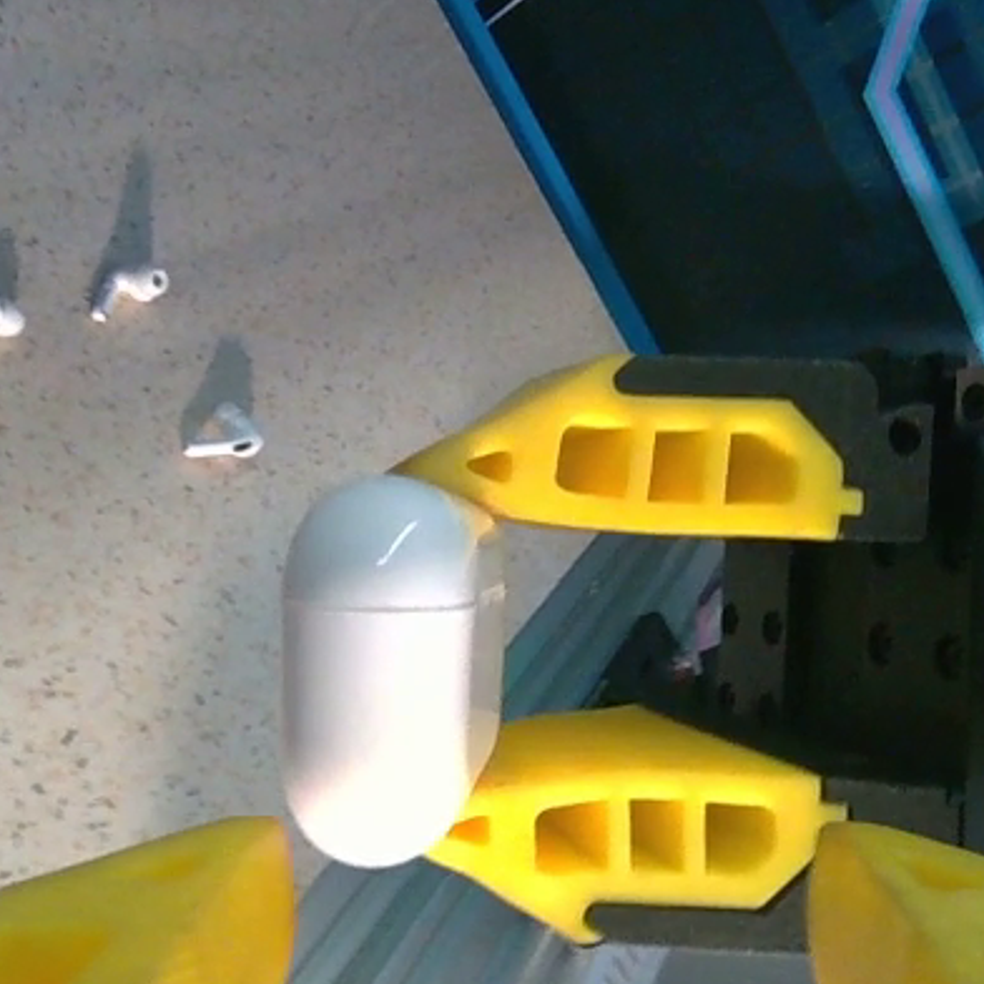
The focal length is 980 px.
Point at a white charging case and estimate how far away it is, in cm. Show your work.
Location: (392, 576)
Opposite edges: (389, 865), (396, 478)
Apparent size = √((396 − 389)² + (865 − 478)²) = 387 px
Actual size ≈ 4.2 cm
Distance = focal length × actual size ÷ apparent size = 980 × 4.2 ÷ 387 = 10.6 cm
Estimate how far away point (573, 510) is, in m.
0.139
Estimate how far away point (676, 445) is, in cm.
14.3
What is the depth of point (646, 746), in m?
0.145
